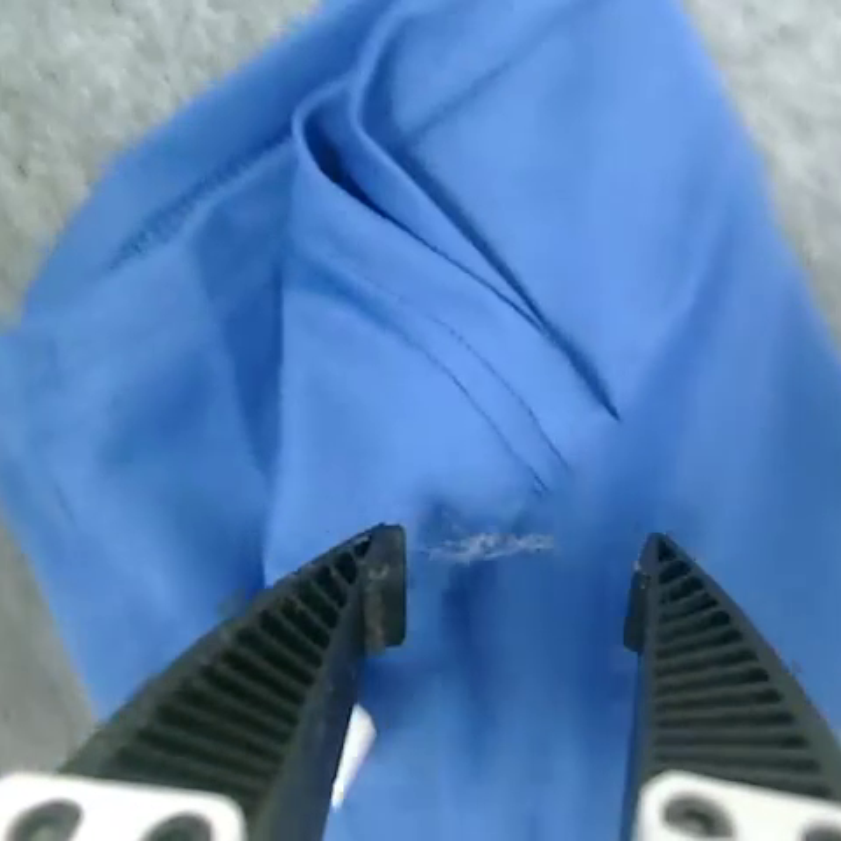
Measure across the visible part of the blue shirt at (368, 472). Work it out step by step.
Physical span: about 16.9 cm
Edge pixels: (53, 616), (801, 276)
Span in the image = sqrt((801 - 53)^2 + (616 - 276)^2) = 822 px
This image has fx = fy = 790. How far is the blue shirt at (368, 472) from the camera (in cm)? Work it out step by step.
Distance from the camera = focal length * physical span / span in the image = 790 * 16.9 / 822 = 16.2 cm
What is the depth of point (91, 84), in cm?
15.3
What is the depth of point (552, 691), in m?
0.160
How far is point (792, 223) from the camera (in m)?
0.173
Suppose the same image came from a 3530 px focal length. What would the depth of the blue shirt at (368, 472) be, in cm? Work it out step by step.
Distance from the camera = focal length * physical span / span in the image = 3530 * 16.9 / 822 = 72.6 cm
